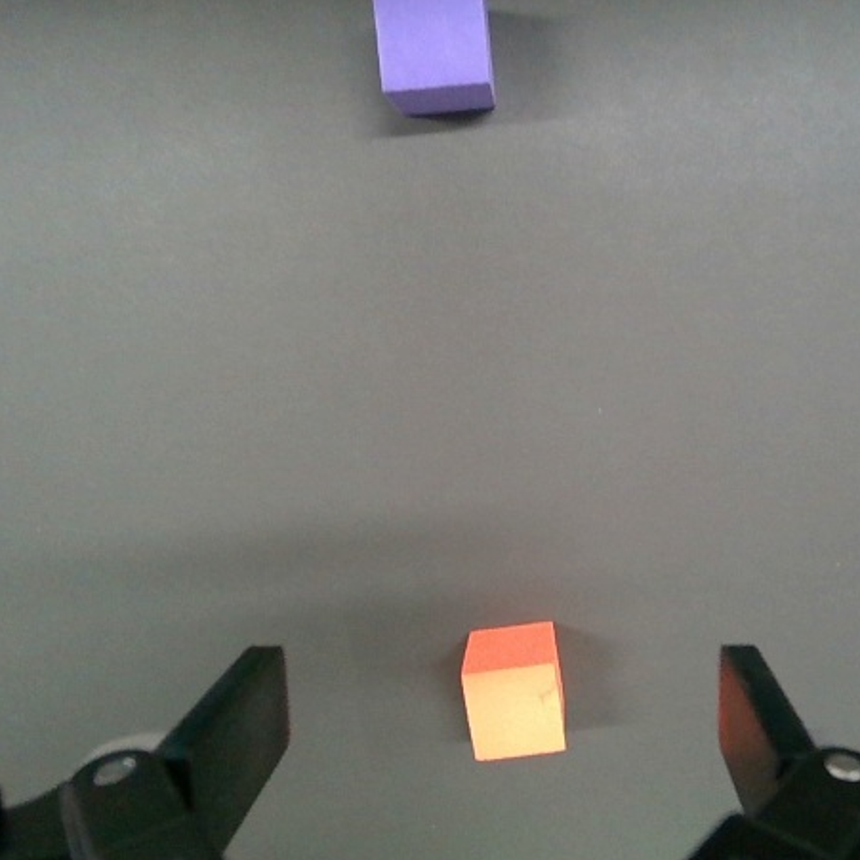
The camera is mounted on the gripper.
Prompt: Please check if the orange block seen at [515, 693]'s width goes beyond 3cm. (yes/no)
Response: Yes

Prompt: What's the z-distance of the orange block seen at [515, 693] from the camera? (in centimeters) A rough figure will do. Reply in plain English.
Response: The camera is separated from the orange block seen at [515, 693] by 48cm.

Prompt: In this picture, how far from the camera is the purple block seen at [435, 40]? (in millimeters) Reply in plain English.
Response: The camera sees the purple block seen at [435, 40] at a depth of 412mm.

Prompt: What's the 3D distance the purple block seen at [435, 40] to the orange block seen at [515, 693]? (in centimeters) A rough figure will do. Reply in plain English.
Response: The segment joining the purple block seen at [435, 40] and the orange block seen at [515, 693] has a length of 40cm.

